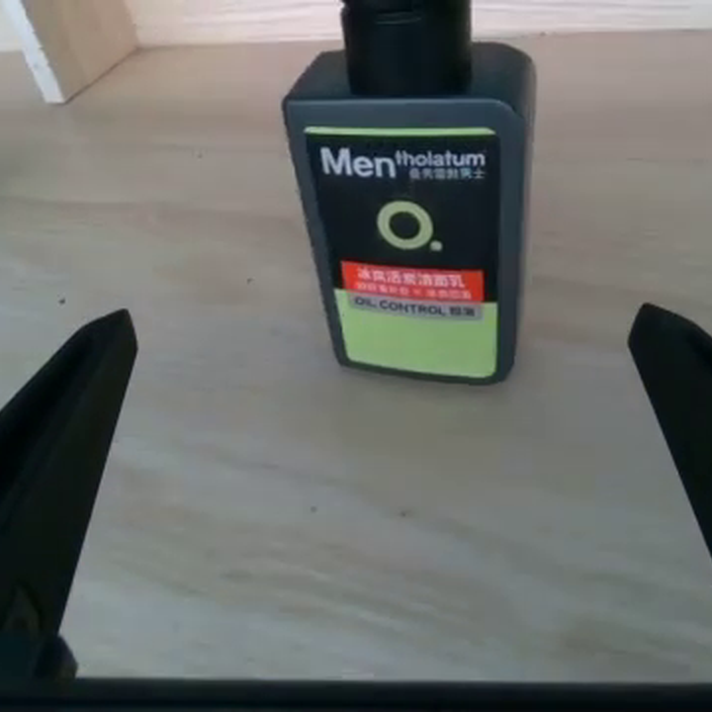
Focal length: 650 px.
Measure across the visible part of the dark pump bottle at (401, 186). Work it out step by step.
Physical size ~ 6.2 cm
Edge pixels: (300, 180), (525, 195)
Apparent size = sqrt((525 - 300)**2 + (195 - 180)**2) = 225 px
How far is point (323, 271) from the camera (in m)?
0.205
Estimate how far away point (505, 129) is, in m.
0.158
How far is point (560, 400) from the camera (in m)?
0.211
